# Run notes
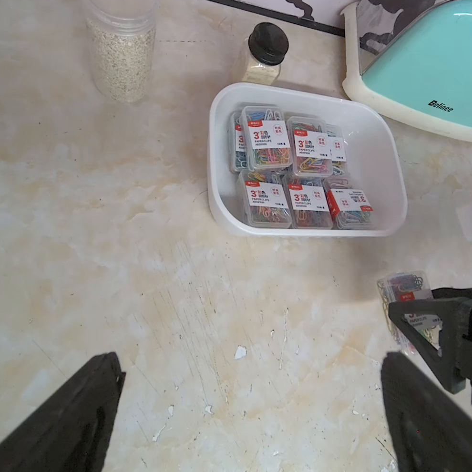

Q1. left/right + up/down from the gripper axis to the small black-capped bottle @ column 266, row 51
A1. Right 25mm and up 62mm

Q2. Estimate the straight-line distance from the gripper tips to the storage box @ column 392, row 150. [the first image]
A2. 383mm

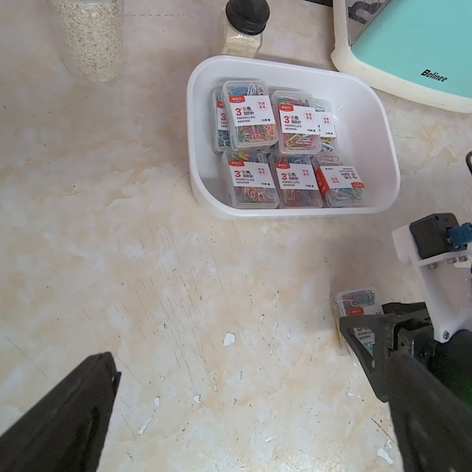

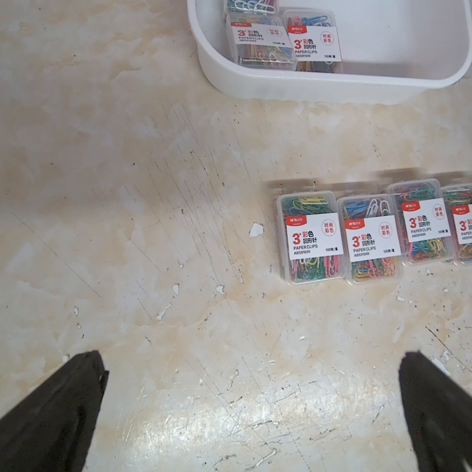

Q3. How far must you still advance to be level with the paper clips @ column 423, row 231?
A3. 167mm

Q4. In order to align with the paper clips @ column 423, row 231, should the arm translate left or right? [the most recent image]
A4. Right

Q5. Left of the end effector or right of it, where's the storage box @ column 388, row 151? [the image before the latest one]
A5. Right

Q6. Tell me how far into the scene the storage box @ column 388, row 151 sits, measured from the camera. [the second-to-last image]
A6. 383mm

